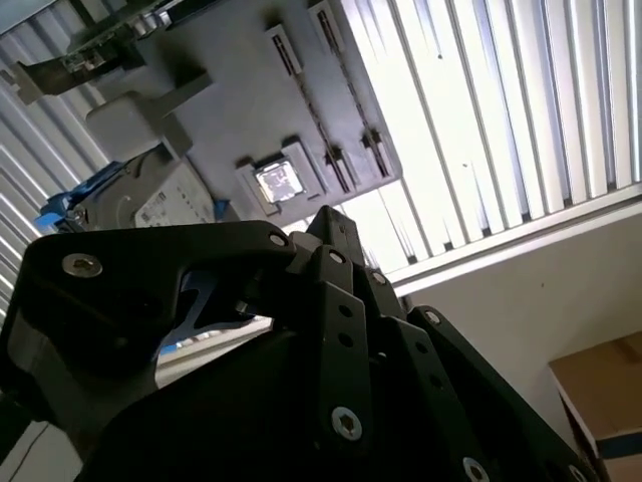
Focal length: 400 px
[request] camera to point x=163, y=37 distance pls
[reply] Around 0.305 m
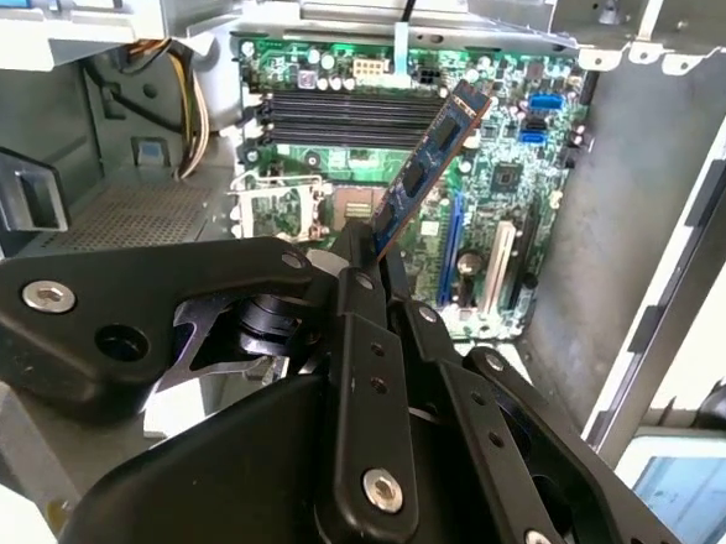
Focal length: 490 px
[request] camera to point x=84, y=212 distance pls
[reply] Around 0.285 m
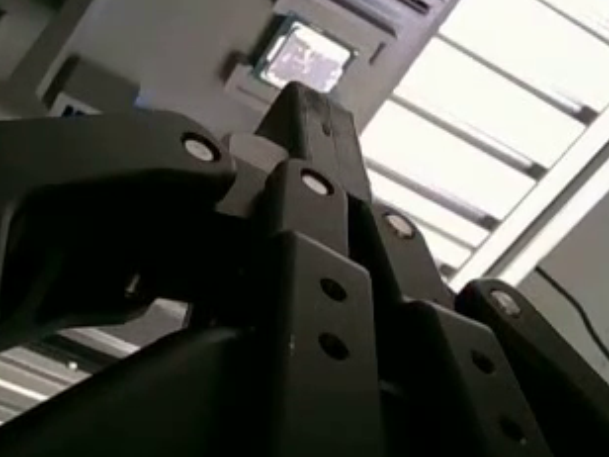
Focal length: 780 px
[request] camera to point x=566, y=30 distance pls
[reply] Around 0.368 m
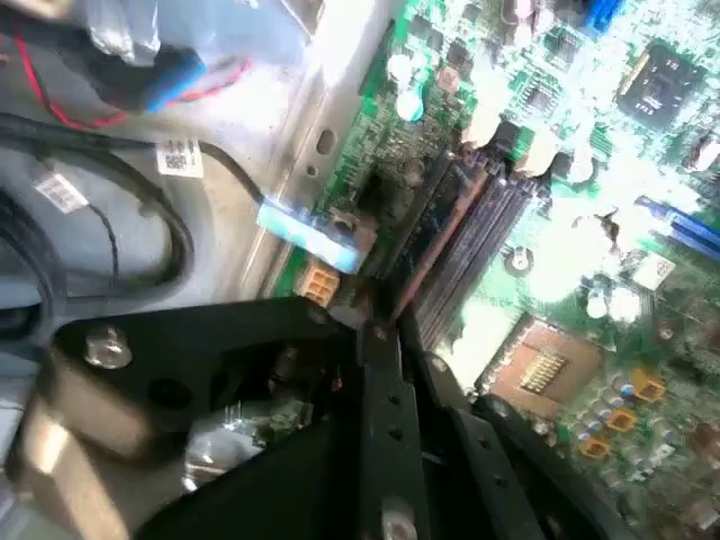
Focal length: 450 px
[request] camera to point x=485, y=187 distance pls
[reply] Around 0.130 m
